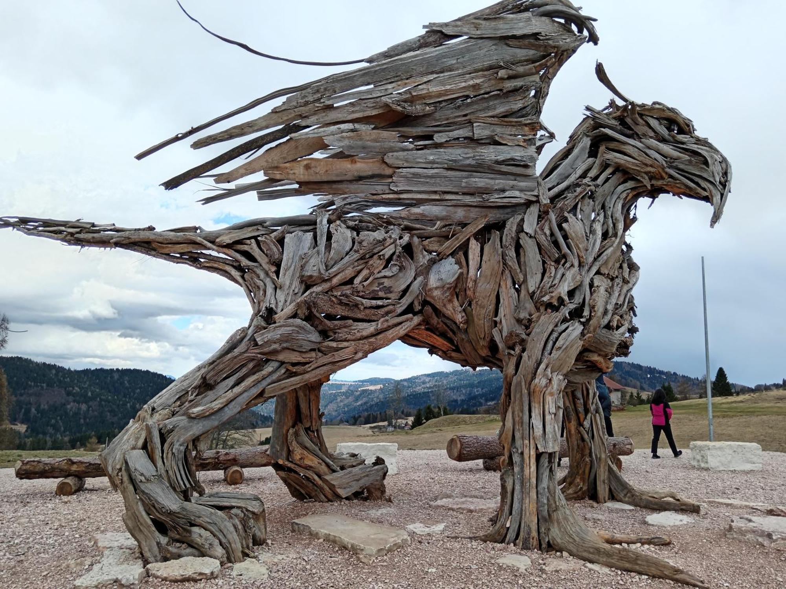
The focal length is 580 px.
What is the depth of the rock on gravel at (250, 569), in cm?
497.7
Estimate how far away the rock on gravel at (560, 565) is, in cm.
542.6
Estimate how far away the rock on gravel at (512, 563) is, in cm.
546.1
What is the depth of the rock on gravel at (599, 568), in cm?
543.4
